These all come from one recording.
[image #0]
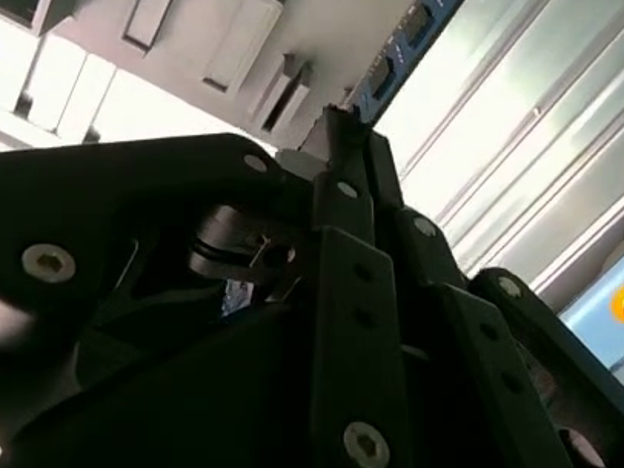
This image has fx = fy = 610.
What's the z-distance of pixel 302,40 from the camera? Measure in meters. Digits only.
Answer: 0.293
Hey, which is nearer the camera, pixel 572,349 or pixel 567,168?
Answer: pixel 572,349
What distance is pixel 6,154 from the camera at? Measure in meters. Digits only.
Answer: 0.084
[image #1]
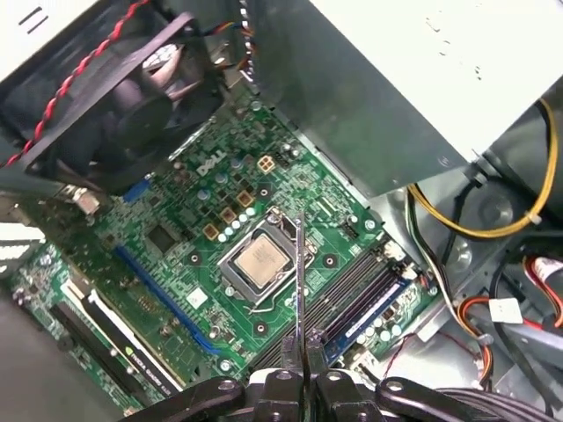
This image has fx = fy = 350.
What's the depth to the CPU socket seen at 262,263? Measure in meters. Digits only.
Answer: 0.267
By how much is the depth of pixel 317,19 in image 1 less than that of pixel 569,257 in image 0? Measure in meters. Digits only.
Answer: 0.225
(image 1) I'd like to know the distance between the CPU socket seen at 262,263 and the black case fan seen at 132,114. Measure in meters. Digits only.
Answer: 0.144
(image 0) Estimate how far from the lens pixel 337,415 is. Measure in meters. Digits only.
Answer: 0.069
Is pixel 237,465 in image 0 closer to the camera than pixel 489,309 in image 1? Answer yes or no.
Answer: Yes
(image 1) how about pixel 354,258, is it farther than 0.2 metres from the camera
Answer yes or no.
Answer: Yes
